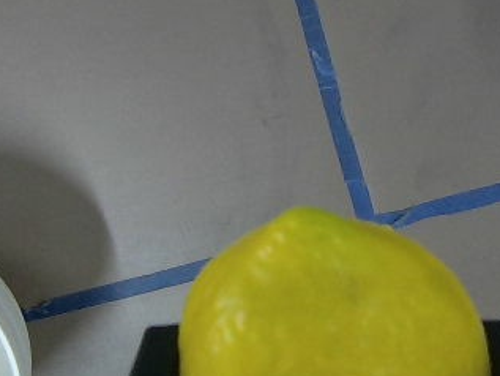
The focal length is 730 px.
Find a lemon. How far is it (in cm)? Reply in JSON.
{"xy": [336, 356], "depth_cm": 12.0}
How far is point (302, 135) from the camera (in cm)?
37.9
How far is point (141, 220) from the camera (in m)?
0.39
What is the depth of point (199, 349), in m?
0.13
